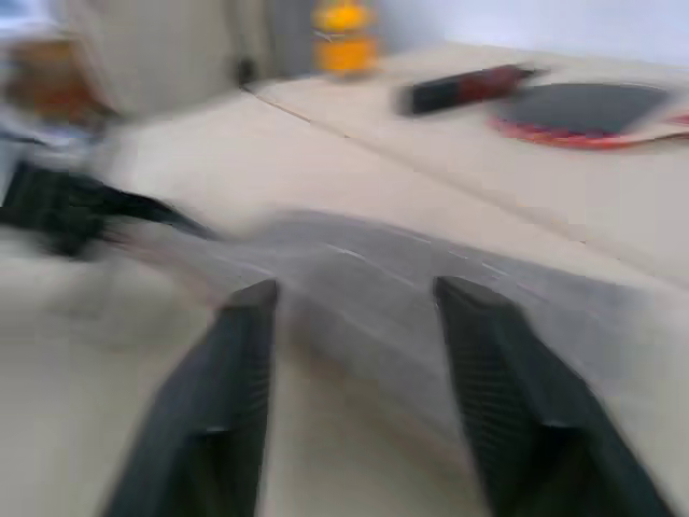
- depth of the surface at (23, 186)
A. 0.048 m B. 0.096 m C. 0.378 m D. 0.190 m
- D. 0.190 m
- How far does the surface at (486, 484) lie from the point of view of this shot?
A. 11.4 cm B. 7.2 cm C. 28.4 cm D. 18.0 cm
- B. 7.2 cm
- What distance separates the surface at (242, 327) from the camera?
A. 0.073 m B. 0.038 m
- A. 0.073 m
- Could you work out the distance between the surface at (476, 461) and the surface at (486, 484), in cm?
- 0.5 cm
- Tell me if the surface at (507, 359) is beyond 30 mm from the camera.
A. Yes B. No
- A. Yes
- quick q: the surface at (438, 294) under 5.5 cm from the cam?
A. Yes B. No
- B. No
